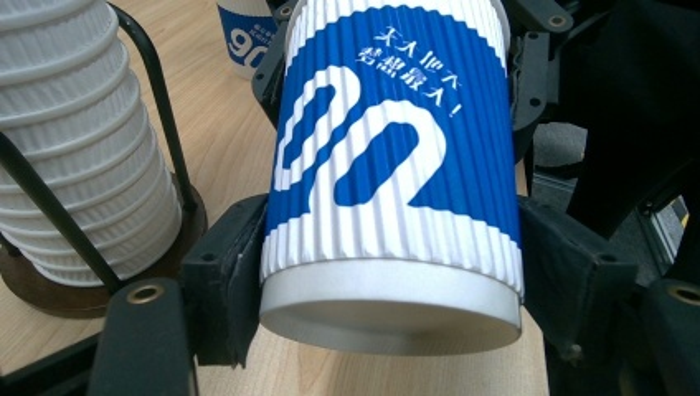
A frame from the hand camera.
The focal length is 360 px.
Input: Quick sanity check: the point at column 75, row 17 more than 200 mm out from the camera?
Output: no
Input: At what distance from the camera does the point at column 487, row 152 appear? No need to be exact.
Output: That's 66 mm.
Input: Estimate depth: the point at column 530, row 358. No need to be exact.
Output: Close to 200 mm.
Input: Out of the point at column 552, row 177 and the point at column 463, row 109, which is closer in?
Output: The point at column 463, row 109 is the nearer one.
Input: In this picture, how far from the camera is the point at column 416, row 304? No need to be exact.
Output: It's roughly 53 mm from the lens.
Input: From this vantage point, how far off is the point at column 222, row 287? No need to be exact.
Output: Depth: 63 mm.
